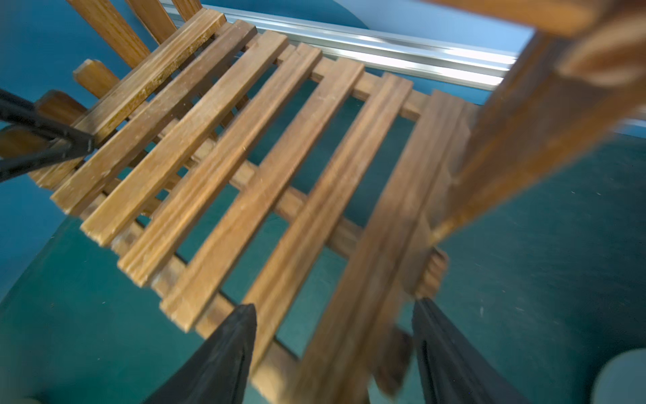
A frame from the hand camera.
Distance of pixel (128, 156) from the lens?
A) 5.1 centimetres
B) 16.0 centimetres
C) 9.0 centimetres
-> B)
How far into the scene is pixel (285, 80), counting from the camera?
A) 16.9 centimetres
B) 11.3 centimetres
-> A)
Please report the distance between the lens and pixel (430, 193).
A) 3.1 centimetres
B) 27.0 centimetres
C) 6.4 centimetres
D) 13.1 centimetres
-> D)
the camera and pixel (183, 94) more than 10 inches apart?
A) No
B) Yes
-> A)
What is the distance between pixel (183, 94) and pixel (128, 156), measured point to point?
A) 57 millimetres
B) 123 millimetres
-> A)
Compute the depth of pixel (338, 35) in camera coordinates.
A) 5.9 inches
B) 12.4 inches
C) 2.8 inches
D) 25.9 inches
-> B)
